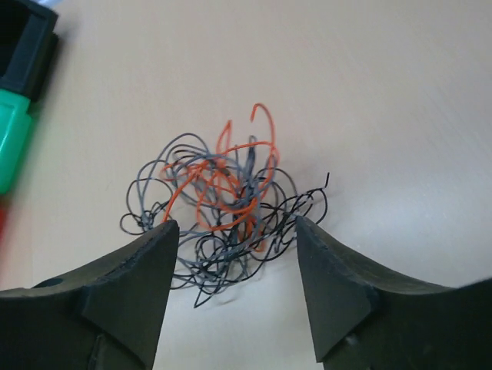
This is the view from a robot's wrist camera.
Q1. How much does the wrist need to advance for the fingertips to be even with the black bin @ (23, 38)? I need it in inches. Tell me briefly.
A1. The along-axis distance from the fingertips to the black bin @ (23, 38) works out to 11.4 inches.

Q2. On which side, left or right, of the fingers is the black bin @ (23, 38)? Tell me briefly.
A2. Measured against the claw, the black bin @ (23, 38) lies left.

